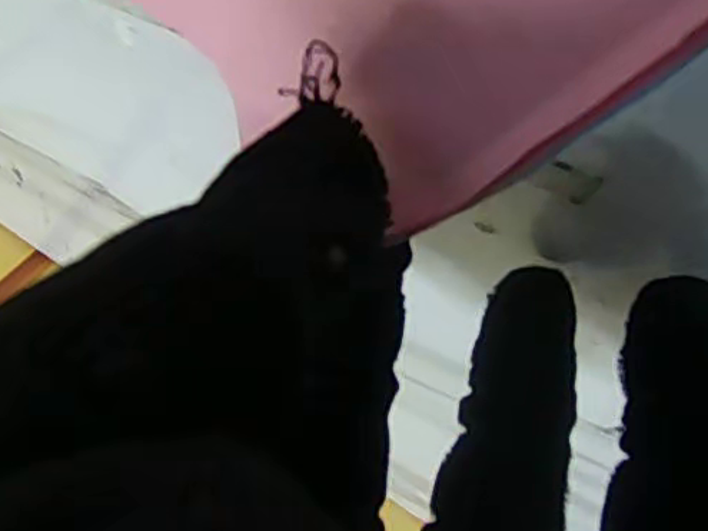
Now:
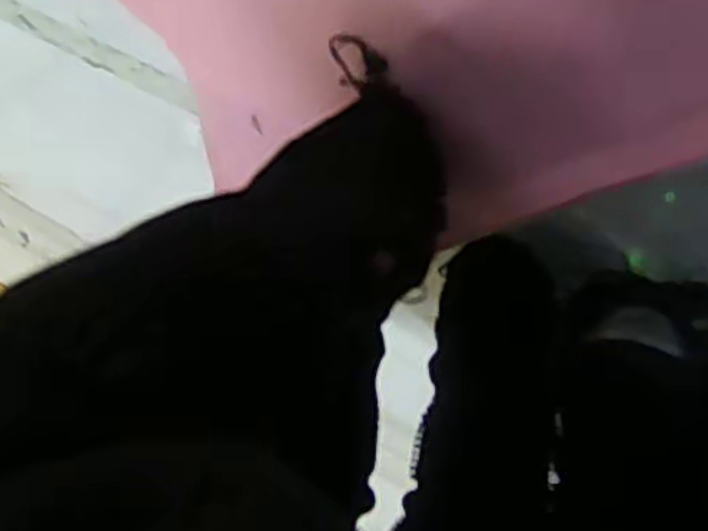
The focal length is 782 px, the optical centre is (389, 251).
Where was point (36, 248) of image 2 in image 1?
[33, 185]
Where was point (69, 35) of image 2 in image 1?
out of view
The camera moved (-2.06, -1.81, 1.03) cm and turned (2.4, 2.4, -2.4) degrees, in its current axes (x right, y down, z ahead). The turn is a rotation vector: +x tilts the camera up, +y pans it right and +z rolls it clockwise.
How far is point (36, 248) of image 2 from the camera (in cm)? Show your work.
Same point in image 1: (33, 185)
Lens distortion: small
Corrected for the turn = (33, 185) rotated by (-2.4, -2.4, 2.4) degrees = (-4, 201)
Parallax in y = 201 - 248 = -47 px
Pixels from centre = 201 - 251 = -50 px
Depth = (focal length * move down - pixels from centre * move ahead) / parallax = (782 * (-1.81) - (-50) * 1.03) / (-47) = (-1415.42 - (-51.5)) / (-47) = -1363.92 / (-47) = 29.0 cm
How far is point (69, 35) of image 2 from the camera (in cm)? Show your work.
Same point in image 1: out of view, so can't triangulate
Depth by eye ~ 15.6 cm
